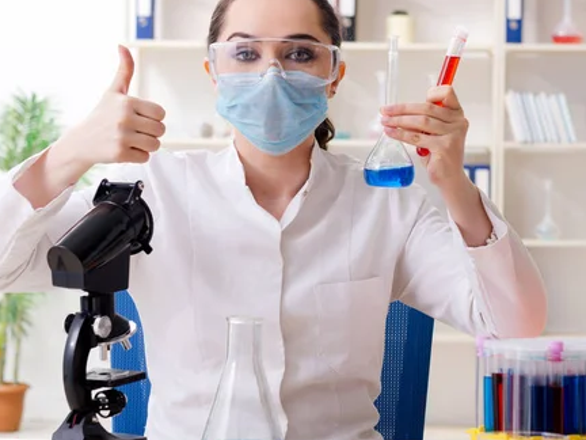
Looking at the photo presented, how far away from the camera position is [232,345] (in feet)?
3.62

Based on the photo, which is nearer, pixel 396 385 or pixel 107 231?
pixel 107 231

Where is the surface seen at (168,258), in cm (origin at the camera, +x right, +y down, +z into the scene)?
(-21, 7, 185)

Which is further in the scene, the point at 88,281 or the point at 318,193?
the point at 318,193

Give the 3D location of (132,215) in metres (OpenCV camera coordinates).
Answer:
(-0.21, -0.01, 1.41)

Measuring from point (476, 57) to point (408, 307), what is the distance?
9.94 feet

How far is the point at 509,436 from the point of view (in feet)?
3.46

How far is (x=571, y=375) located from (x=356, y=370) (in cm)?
81

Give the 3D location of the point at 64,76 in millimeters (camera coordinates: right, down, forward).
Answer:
(-1057, -662, 4954)

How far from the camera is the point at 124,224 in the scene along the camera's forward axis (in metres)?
1.38

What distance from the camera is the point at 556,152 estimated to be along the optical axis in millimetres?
4832

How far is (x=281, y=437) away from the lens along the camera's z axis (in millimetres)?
1112

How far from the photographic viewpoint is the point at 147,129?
1537 millimetres

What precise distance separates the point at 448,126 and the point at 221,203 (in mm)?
503

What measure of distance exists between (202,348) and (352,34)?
10.0 feet

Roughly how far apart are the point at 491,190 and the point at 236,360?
11.9ft

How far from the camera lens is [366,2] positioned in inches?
192

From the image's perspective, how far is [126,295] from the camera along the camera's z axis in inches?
75.1

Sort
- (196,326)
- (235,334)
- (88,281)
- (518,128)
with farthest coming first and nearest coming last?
(518,128)
(196,326)
(88,281)
(235,334)

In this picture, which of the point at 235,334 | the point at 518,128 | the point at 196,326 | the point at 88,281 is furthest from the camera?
the point at 518,128

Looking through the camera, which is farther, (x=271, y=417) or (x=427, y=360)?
(x=427, y=360)

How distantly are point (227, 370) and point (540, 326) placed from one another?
0.81m

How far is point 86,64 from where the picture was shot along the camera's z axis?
495 centimetres
